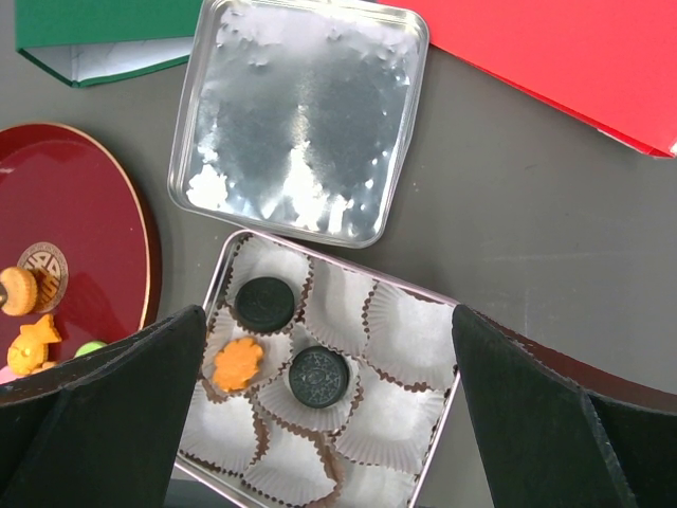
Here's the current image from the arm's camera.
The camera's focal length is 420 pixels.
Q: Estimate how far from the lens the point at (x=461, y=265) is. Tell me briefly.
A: About 0.306 meters from the camera.
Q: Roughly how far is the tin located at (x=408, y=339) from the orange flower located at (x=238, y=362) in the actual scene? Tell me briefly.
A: Around 0.132 meters, point to point.
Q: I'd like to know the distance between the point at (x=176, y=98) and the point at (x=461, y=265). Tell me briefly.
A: 0.298 meters
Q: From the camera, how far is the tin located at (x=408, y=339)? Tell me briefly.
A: Maybe 0.294 meters.
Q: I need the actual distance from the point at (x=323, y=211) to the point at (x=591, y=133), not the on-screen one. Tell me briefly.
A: I get 0.200 meters.
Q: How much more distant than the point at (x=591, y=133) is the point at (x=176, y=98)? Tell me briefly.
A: About 0.097 meters further away.
